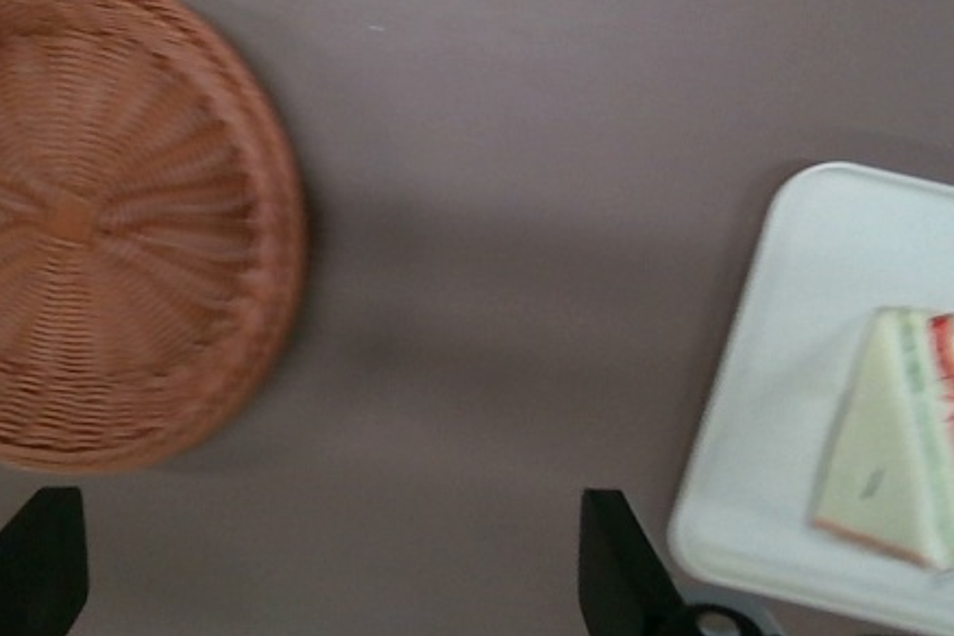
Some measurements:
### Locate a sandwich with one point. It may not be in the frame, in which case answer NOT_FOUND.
column 920, row 443

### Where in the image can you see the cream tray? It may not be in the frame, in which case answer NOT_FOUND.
column 789, row 417

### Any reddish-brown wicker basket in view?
Yes.

